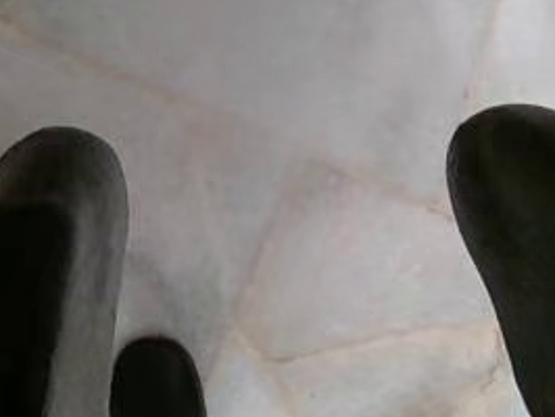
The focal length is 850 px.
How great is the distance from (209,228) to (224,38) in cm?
15.1

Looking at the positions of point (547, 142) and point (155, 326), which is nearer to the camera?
point (547, 142)

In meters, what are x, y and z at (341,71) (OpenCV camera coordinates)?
(0.049, -0.108, 0.664)

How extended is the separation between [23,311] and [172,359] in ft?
1.890

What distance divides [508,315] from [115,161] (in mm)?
47

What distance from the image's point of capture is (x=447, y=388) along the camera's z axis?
0.644 meters

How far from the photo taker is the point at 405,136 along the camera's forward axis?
26.10 inches

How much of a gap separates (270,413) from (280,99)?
0.781 ft

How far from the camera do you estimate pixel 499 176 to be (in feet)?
0.306

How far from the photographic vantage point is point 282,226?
64.9 centimetres

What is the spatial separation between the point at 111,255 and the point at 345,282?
0.563 metres

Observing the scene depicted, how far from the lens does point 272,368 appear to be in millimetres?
638

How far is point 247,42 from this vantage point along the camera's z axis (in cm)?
66.0

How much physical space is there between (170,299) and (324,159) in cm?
16.0

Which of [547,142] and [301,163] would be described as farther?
[301,163]

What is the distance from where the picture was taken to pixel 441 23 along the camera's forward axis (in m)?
0.674

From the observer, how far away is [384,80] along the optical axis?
26.22 inches

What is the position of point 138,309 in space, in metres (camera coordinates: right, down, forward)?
(-0.106, 0.076, 0.637)

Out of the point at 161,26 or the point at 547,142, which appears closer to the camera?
the point at 547,142

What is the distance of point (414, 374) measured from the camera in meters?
0.643

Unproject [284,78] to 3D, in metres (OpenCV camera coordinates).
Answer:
(0.005, -0.103, 0.660)
